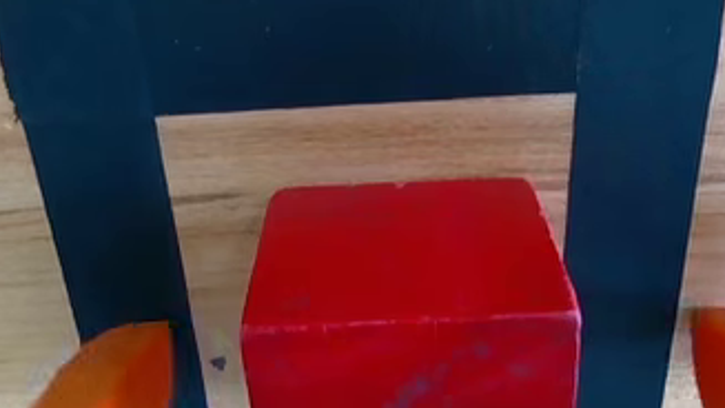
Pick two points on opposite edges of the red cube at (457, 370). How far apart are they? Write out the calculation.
Physical span ≈ 3.9 cm
Endpoints: (246, 380), (578, 365)
Apparent span = √((578 − 246)² + (380 − 365)²) = 332 px
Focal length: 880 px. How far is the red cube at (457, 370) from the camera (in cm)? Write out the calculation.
Distance from the camera = focal length × physical span ÷ apparent span = 880 × 3.9 ÷ 332 = 10.3 cm
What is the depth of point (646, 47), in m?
0.125
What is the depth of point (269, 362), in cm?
10.1
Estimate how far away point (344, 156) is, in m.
0.133
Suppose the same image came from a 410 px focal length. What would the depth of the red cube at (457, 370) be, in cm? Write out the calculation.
Distance from the camera = focal length × physical span ÷ apparent span = 410 × 3.9 ÷ 332 = 4.8 cm
